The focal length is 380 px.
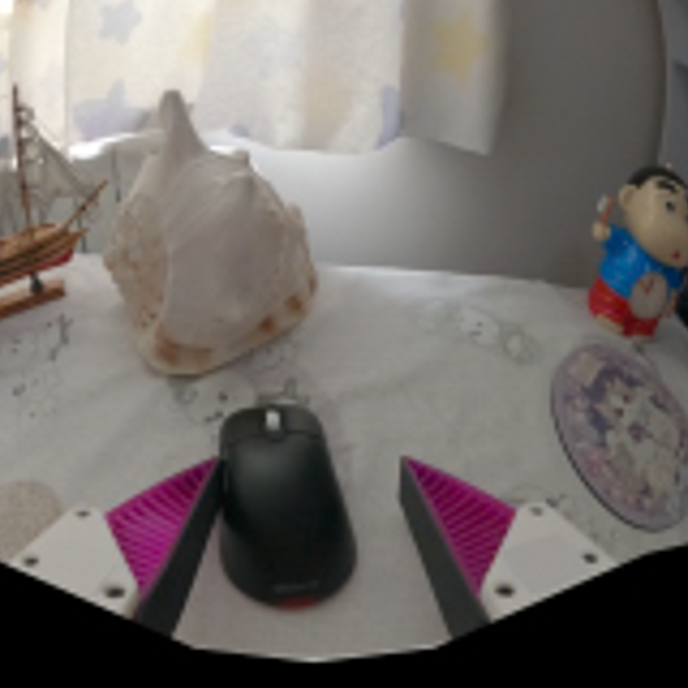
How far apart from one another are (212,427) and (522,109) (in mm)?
644

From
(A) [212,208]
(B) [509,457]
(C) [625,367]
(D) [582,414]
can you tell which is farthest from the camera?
(C) [625,367]

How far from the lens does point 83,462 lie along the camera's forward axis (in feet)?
0.605

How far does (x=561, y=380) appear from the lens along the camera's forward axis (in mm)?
305

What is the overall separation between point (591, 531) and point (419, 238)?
556 mm

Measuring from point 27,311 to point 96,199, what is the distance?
13.5cm

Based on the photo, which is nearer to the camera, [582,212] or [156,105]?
[156,105]

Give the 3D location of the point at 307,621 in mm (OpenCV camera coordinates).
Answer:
(-14, 137, 146)

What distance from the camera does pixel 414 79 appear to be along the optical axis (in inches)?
18.13

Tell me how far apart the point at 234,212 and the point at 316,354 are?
12.9cm

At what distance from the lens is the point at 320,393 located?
267mm

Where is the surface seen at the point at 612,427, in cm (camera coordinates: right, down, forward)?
(24.0, 7.8, 26.3)

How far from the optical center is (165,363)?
0.821ft

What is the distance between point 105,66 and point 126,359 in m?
0.463

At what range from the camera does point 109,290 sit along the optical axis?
32.3 cm

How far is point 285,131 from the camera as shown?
0.443 meters

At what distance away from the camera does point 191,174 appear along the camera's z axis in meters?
0.222

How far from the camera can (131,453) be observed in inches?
7.86

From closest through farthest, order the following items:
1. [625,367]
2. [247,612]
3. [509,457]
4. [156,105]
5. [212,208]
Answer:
[247,612]
[212,208]
[509,457]
[625,367]
[156,105]

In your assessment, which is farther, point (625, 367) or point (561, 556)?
point (625, 367)

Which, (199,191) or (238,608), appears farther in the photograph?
(199,191)

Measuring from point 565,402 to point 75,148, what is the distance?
0.697m

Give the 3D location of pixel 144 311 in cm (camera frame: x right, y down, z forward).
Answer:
(-15.3, -2.3, 26.0)
